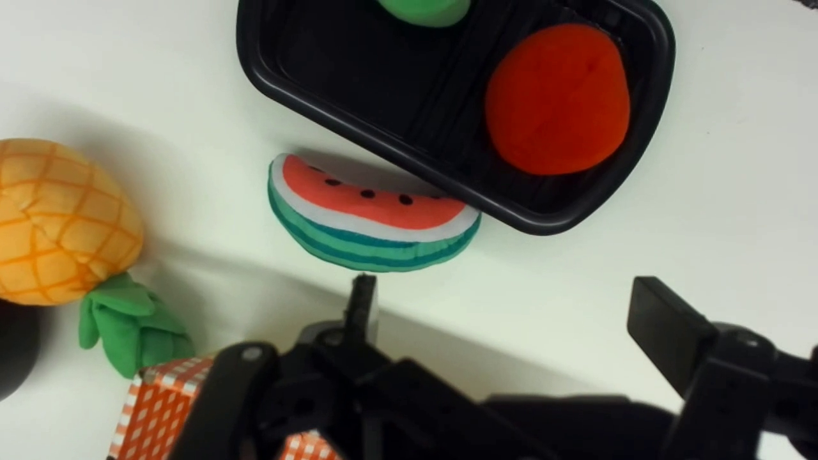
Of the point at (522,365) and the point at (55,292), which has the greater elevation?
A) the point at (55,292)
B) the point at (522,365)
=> A)
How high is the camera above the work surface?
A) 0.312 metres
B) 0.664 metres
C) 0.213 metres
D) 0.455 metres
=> A)
